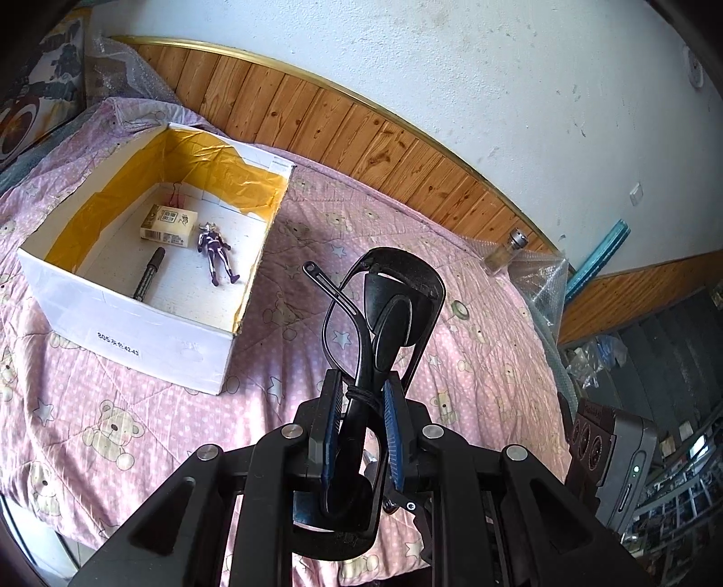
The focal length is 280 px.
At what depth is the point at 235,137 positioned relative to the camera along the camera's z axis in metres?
0.566

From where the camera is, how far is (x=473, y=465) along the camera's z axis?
0.062 metres

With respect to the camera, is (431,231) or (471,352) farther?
(431,231)

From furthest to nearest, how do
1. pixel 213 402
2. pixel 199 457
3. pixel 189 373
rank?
1. pixel 213 402
2. pixel 189 373
3. pixel 199 457

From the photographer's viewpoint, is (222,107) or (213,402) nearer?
(213,402)

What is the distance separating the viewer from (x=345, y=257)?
1.617 feet

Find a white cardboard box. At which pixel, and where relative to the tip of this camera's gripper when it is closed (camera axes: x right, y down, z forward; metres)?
(149, 334), offset (-0.157, -0.014, 0.032)

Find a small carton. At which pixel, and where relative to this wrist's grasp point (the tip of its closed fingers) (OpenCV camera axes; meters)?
(168, 226), offset (-0.256, -0.141, 0.164)

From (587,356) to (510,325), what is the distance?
1.353 m

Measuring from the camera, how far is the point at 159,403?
203mm

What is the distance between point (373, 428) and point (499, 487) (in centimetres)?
5.9

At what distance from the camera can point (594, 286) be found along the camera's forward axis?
1091 millimetres

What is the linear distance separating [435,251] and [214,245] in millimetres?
561

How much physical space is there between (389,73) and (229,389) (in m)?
0.702

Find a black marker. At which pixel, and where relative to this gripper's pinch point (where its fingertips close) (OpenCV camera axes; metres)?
[149,273], offset (-0.248, -0.073, 0.125)

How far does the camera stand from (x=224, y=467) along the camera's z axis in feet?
0.209

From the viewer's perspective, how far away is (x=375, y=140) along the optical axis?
0.616 metres

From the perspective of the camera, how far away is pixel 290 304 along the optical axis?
1.197 feet

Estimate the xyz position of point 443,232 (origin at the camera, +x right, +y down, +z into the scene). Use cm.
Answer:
(25.3, -22.7, 81.2)

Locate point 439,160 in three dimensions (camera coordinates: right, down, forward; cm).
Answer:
(21.3, -39.6, 65.9)
